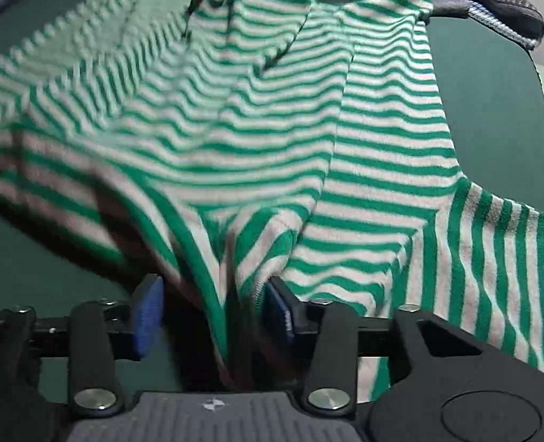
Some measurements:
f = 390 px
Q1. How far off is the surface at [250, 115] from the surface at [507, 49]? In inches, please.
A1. 14.2 in

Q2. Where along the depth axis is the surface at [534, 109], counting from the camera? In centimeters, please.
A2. 33.3 cm

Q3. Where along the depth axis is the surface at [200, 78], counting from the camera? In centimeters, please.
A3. 31.9 cm

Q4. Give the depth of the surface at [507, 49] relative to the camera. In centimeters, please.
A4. 40.1 cm

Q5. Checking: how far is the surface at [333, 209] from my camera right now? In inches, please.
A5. 9.8 in

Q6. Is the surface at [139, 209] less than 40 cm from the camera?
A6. yes

